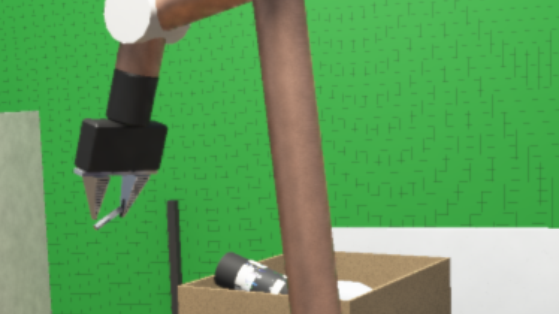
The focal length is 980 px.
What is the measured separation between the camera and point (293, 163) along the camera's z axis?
3.382 ft

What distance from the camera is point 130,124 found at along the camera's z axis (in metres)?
1.17

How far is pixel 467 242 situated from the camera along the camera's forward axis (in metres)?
2.06

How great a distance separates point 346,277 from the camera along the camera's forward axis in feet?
6.02

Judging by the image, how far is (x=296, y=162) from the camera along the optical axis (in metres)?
1.03
